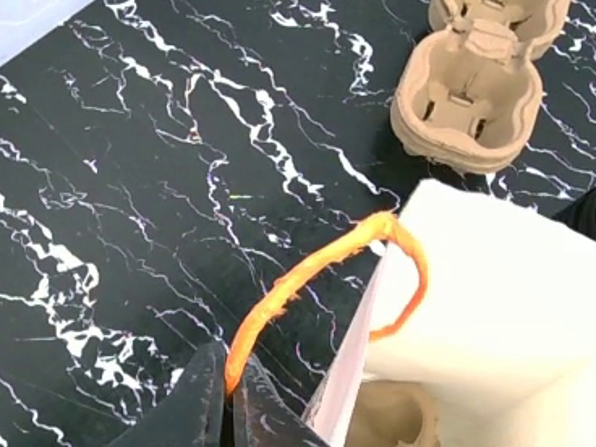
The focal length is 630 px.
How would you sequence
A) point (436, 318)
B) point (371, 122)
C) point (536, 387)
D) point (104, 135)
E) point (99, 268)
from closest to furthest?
point (436, 318), point (536, 387), point (99, 268), point (104, 135), point (371, 122)

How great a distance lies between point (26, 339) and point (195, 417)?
0.416m

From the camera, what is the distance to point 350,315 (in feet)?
1.630

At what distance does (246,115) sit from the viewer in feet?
1.833

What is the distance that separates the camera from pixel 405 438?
1.238ft

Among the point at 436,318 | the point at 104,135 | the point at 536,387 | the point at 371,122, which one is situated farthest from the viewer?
the point at 371,122

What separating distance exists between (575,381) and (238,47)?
16.17 inches

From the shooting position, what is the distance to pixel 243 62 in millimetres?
581

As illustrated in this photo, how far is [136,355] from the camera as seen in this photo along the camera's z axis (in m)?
0.463

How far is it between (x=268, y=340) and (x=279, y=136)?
0.180 metres

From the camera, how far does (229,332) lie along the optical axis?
0.479 metres

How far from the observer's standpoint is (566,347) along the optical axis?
29.7cm

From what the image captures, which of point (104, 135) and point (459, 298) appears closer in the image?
point (459, 298)

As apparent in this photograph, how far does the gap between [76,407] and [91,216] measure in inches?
6.07

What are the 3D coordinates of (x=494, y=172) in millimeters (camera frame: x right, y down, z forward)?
(167, -42, 563)

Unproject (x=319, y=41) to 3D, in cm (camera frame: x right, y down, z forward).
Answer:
(1.9, -16.5, 59.9)

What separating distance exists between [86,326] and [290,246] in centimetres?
17.2

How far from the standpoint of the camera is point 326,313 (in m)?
0.495

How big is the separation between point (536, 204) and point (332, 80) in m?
0.207

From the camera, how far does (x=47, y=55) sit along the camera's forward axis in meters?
0.561

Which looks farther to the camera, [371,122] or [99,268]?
[371,122]

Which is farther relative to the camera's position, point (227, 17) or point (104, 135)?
point (227, 17)

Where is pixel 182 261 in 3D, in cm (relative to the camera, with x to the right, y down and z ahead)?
(-9.3, 3.1, 49.8)
